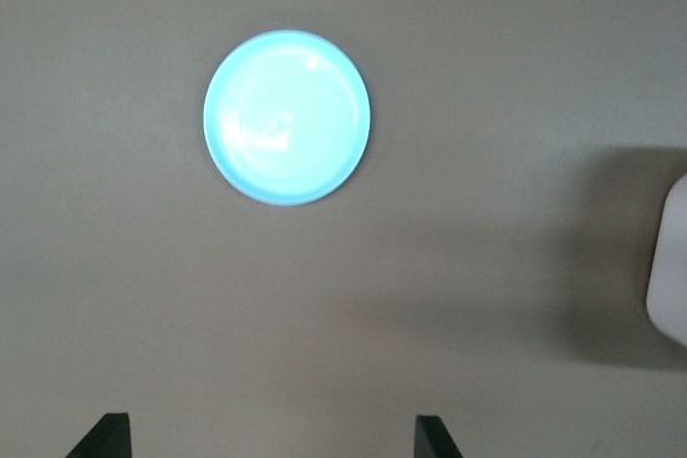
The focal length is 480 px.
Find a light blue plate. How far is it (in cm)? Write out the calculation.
Pixel: (286, 102)
Edge pixels: (287, 30), (287, 204)
Span in the image = 204 - 30 = 174 px
True span ≈ 18.8 cm
Depth = focal length * true span / span in the image = 480 * 18.8 / 174 = 51.9 cm
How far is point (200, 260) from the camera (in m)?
0.587
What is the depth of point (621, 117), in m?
0.525
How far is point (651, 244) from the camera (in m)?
0.546
